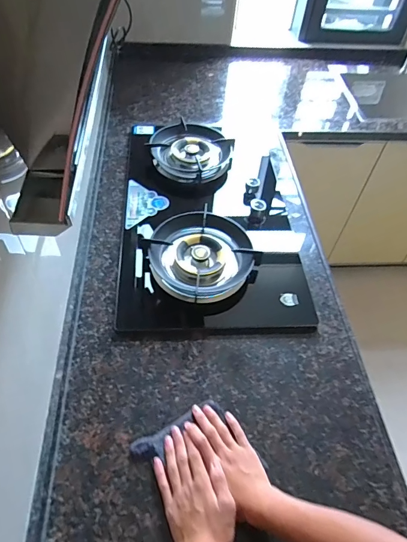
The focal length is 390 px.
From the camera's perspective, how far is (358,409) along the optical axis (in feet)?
2.388

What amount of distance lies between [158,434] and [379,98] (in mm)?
1572

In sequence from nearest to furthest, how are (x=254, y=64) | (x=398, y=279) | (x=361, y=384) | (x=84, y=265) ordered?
(x=361, y=384)
(x=84, y=265)
(x=254, y=64)
(x=398, y=279)

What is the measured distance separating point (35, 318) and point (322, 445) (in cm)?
63.9

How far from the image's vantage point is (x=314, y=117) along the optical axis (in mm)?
1870

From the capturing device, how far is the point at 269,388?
29.16 inches

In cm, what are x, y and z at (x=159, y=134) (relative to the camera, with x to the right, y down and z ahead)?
(-13.0, -40.1, 111.8)

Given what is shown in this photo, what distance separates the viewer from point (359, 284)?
1.948 metres

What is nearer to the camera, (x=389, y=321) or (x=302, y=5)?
(x=302, y=5)

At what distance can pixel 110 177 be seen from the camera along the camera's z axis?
106.7 cm

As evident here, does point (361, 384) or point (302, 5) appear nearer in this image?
point (361, 384)

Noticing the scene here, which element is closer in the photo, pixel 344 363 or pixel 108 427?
pixel 108 427

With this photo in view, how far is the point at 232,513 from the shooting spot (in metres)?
0.566

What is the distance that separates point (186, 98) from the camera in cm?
133.8

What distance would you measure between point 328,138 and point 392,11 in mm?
705

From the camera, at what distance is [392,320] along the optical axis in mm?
1881

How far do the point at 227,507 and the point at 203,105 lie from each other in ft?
3.889

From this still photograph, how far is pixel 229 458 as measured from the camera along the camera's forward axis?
2.070ft

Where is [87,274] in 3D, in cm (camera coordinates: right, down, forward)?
(-26.3, 0.7, 86.6)

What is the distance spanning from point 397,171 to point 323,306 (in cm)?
92.0

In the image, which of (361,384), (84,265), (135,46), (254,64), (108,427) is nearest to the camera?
(108,427)

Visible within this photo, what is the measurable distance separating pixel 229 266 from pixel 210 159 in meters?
0.368

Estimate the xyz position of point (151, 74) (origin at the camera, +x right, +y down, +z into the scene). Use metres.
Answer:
(-0.189, -0.715, 1.373)
